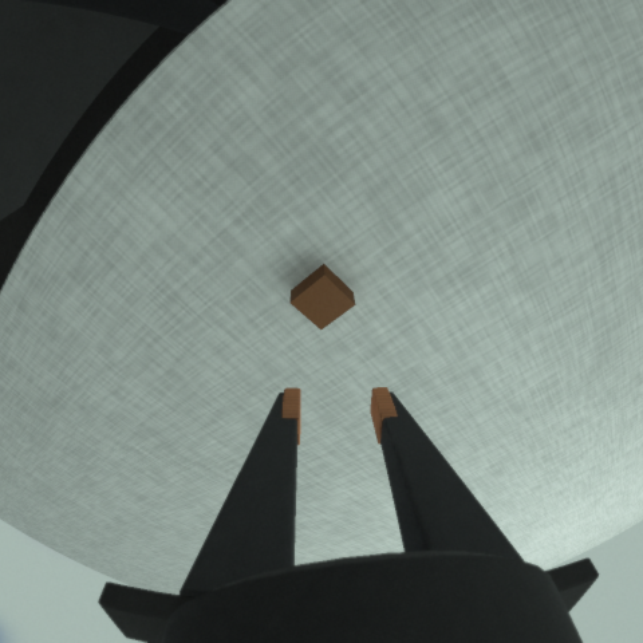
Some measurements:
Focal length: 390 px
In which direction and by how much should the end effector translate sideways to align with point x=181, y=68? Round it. Left 8 centimetres
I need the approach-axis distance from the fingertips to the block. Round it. Approximately 10 centimetres
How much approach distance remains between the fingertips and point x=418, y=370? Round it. Approximately 14 centimetres
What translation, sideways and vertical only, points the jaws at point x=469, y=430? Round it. Right 14 centimetres, down 14 centimetres
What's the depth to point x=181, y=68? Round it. Approximately 17 centimetres
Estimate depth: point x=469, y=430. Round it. Approximately 34 centimetres
